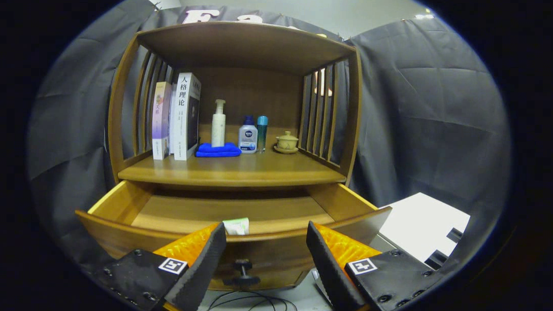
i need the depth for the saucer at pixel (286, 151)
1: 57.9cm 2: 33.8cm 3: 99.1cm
1
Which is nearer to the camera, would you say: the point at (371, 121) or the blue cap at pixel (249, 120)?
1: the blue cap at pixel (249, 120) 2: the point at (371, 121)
1
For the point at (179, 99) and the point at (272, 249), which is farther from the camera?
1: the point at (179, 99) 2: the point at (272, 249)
1
